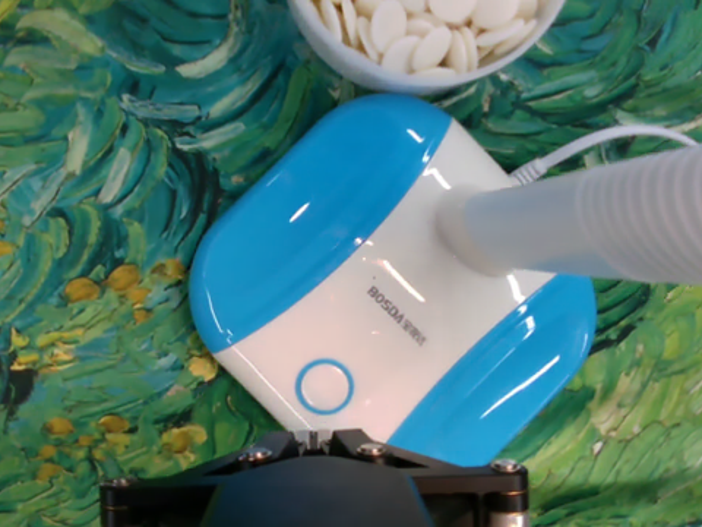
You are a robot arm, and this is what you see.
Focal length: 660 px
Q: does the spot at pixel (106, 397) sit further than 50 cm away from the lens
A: Nope.
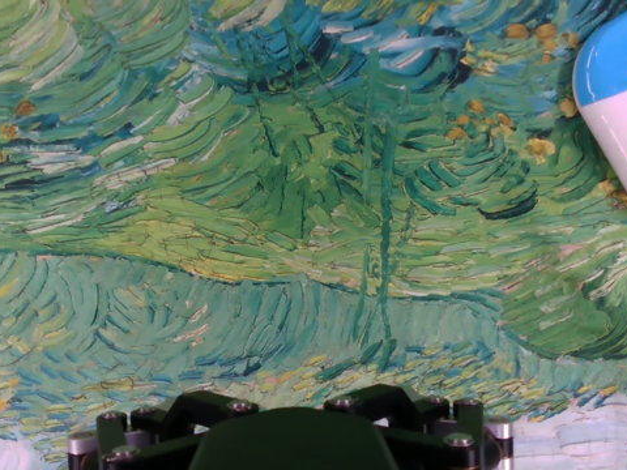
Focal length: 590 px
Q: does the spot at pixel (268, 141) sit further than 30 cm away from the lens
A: Yep.
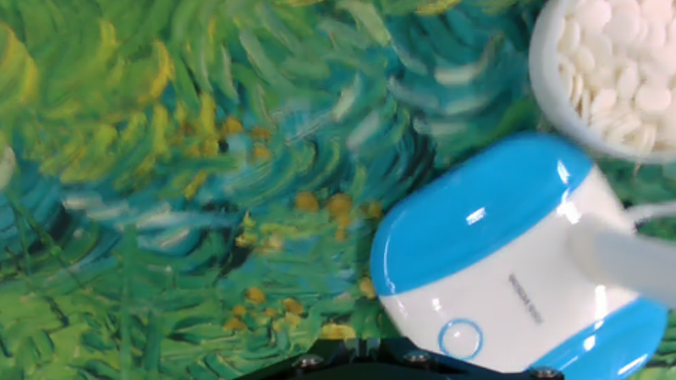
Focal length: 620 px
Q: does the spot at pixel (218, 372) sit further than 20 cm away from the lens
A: Yep.
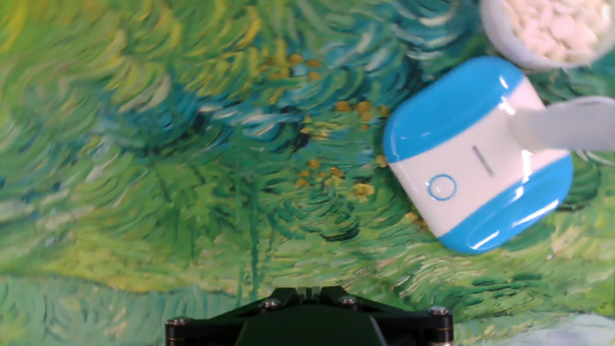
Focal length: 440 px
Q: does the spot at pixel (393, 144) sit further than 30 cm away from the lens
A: Yep.
